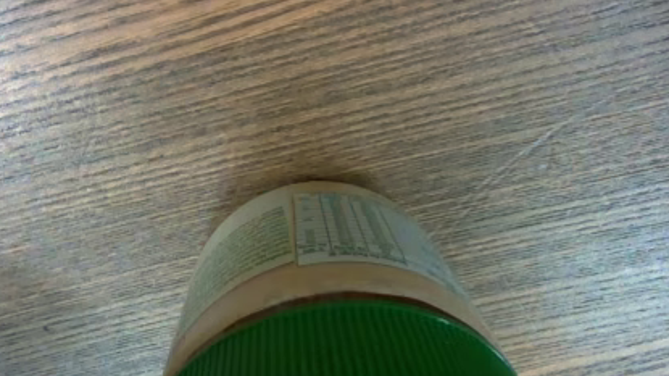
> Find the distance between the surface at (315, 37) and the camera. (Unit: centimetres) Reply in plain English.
In camera coordinates, the surface at (315, 37) has a depth of 12.6 centimeters.
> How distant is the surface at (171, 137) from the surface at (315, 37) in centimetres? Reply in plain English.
The distance of the surface at (315, 37) from the surface at (171, 137) is about 4.3 centimeters.
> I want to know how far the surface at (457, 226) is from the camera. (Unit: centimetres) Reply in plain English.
The surface at (457, 226) is at a depth of 14.5 centimeters.
